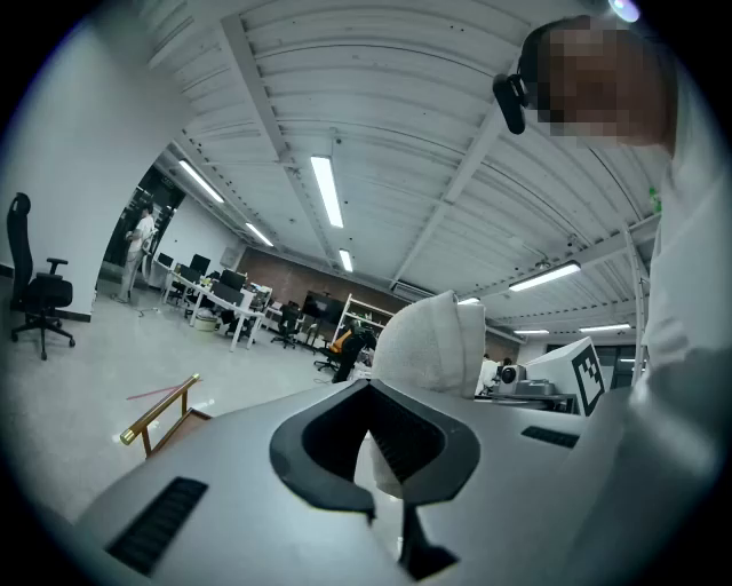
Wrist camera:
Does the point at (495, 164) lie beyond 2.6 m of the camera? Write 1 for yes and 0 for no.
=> 0
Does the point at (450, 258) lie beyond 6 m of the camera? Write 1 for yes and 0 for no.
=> 0
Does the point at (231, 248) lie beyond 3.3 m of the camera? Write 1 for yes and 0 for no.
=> 1
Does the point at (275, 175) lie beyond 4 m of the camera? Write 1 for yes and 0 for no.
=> 0
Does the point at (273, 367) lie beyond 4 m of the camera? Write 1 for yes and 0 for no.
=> 0
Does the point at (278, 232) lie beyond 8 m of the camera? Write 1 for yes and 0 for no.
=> 0
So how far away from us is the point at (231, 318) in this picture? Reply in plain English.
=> 2.9 m or so.
